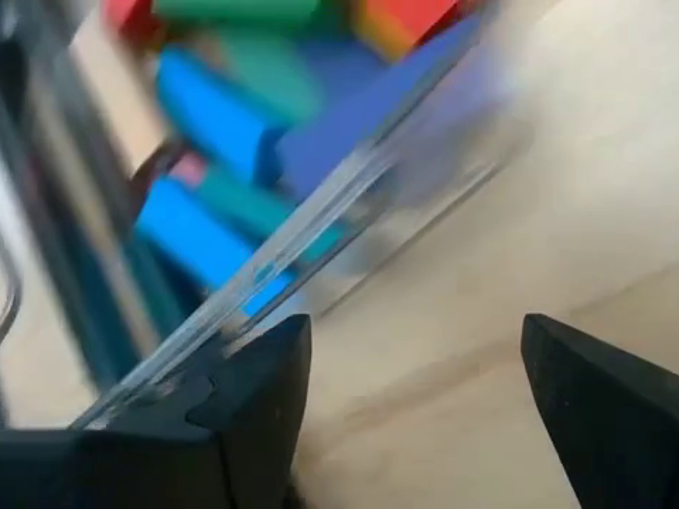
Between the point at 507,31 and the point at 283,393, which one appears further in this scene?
the point at 507,31

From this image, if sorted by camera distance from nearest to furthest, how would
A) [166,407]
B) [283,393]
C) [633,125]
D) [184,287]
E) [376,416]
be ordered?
[166,407], [283,393], [633,125], [376,416], [184,287]

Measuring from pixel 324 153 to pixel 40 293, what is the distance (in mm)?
235

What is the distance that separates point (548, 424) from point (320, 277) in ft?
0.386

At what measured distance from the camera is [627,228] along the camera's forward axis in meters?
0.138

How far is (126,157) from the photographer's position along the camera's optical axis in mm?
210

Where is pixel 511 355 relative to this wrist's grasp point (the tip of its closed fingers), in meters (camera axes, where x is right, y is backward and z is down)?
(0.043, -0.048, 0.015)

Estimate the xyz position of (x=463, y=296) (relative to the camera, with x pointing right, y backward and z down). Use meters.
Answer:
(0.045, -0.164, 0.015)

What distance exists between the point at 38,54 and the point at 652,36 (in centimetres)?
29.9

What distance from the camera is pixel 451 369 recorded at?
0.550 ft

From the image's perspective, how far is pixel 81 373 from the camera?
27.5 centimetres

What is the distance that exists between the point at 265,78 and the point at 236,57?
1.9 centimetres

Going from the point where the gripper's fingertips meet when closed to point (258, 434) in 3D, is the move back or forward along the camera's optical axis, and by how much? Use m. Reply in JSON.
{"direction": "back", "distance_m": 0.034}

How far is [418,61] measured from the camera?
139 mm

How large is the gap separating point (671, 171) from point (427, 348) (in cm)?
9.9

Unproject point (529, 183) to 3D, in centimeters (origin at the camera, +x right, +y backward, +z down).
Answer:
(6.5, -15.2, -2.4)

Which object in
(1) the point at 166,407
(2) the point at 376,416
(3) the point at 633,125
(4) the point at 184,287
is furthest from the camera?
(4) the point at 184,287

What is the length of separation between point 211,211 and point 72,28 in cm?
15.1

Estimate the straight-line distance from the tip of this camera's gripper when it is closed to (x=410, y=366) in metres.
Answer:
0.072

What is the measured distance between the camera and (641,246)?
0.448ft

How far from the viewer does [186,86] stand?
0.195 meters

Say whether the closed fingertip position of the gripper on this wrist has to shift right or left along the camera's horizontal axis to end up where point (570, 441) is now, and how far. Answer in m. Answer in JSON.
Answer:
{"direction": "right", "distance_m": 0.025}

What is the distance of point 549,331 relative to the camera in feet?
0.289

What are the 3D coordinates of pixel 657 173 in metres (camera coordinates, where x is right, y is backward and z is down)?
(0.098, -0.134, -0.025)

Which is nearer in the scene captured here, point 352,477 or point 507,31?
point 507,31

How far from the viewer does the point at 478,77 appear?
0.158 metres

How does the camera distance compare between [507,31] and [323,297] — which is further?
[323,297]
